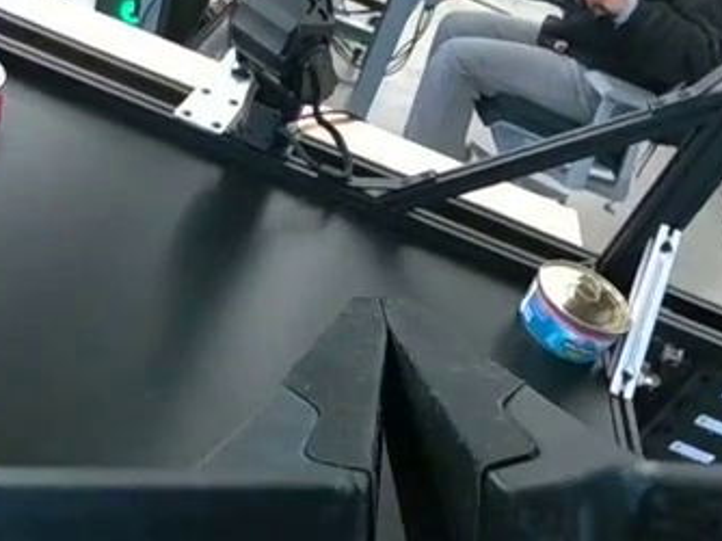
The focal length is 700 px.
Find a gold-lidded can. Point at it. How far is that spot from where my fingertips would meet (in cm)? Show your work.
Where the fingertips would meet: at (387, 331), depth ≈ 11.0 cm
Gold-lidded can: at (573, 308), depth ≈ 59.2 cm
Forward = object depth − fingertip depth = 59.2 − 11.0 = 48.2 cm
Right of the fingertips ≈ 20.3 cm
Down from the fingertips ≈ 6.5 cm
Total distance = √(forward² + right² + down²) = √(48.2² + 20.3² + 6.5²) = 52.7 cm
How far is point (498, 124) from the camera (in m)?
2.100
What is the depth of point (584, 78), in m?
1.974
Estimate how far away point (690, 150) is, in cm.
58.3
